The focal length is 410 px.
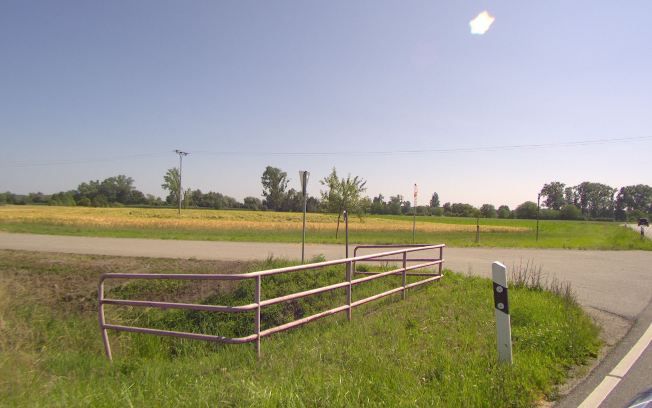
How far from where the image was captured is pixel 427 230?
4218 cm

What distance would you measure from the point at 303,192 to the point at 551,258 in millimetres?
9871

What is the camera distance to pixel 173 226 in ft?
106

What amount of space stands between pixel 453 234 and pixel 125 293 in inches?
1312

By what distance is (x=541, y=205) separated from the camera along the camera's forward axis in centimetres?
3540

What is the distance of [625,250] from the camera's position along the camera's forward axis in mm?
19096

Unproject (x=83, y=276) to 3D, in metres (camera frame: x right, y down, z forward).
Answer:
(-7.88, 2.25, 12.71)

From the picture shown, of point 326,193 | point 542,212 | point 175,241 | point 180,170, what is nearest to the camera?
point 175,241

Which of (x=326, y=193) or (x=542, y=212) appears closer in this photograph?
(x=326, y=193)

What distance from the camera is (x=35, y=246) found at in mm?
16404

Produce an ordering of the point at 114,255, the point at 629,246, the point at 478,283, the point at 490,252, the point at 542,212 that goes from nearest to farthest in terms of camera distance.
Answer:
the point at 478,283 < the point at 114,255 < the point at 490,252 < the point at 629,246 < the point at 542,212

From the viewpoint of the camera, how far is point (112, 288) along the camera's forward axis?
38.8ft

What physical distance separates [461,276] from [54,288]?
1199 cm

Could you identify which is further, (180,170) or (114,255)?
(180,170)

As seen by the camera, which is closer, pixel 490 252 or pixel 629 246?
pixel 490 252

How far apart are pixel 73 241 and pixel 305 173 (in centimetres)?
1352

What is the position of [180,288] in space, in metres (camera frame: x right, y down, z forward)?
(-4.28, 2.39, 11.64)

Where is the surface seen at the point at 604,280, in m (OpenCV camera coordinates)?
(6.62, 1.76, 10.16)

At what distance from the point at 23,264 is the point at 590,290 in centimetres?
1696

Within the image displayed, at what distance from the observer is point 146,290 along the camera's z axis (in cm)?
1167

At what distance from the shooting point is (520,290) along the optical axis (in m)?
8.42

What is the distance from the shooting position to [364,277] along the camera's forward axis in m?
10.7

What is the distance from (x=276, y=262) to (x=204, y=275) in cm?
220
